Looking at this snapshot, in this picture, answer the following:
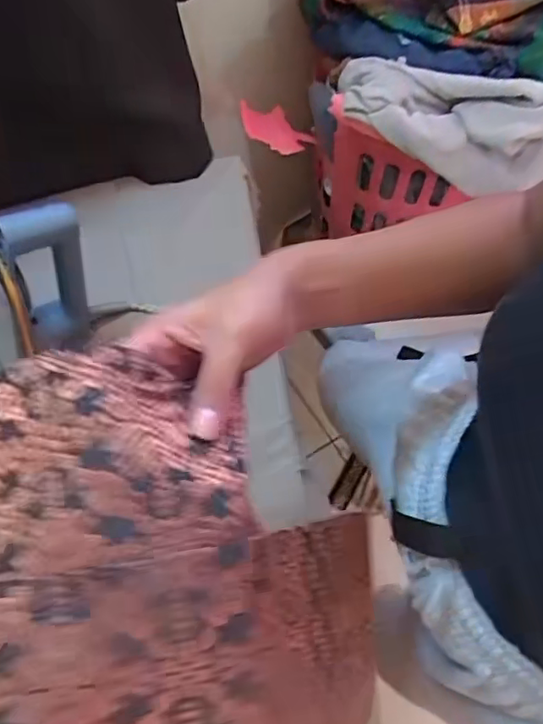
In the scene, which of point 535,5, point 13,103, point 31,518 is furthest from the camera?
point 535,5

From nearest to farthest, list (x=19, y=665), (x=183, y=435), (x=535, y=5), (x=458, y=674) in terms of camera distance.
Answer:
(x=19, y=665), (x=183, y=435), (x=458, y=674), (x=535, y=5)

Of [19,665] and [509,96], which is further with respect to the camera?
[509,96]

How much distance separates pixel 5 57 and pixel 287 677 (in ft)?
1.758

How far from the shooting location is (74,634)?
0.781 ft

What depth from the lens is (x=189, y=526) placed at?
0.260m

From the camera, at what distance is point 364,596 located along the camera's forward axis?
33.8cm

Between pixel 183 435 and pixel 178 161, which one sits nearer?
pixel 183 435

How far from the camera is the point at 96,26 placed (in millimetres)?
538

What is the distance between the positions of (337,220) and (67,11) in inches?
15.87

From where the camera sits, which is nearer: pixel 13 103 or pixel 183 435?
pixel 183 435

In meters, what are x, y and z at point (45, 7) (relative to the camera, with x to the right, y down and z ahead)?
(-0.188, -0.293, 0.514)

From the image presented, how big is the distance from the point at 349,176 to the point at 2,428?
0.563m

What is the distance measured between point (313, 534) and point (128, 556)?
9.7 cm

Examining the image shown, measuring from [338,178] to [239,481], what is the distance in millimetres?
554

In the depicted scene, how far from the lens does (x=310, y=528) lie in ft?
0.976

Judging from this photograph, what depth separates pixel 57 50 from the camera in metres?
0.539

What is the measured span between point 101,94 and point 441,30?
0.356m

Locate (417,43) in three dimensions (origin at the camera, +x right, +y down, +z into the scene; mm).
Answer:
(153, -329, 639)

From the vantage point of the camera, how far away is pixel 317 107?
717mm

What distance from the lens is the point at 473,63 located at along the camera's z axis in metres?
0.612

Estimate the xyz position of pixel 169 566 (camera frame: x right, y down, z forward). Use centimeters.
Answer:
(-4.4, 9.0, 25.0)

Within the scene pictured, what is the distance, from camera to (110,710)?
0.232 m
